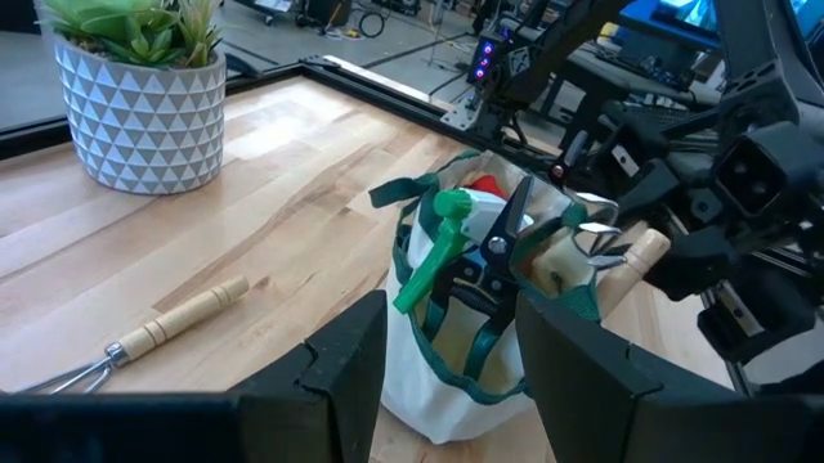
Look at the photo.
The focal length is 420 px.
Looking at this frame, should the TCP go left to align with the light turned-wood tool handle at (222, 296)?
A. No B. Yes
B. Yes
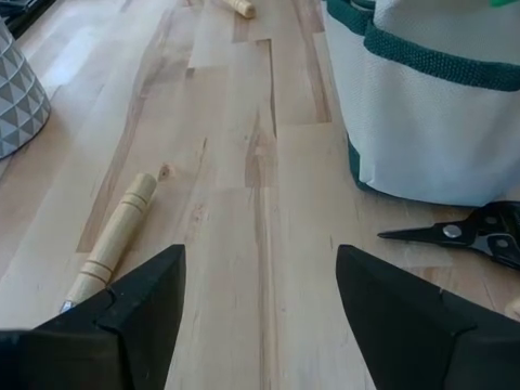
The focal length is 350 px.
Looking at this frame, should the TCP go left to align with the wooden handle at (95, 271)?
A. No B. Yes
B. Yes
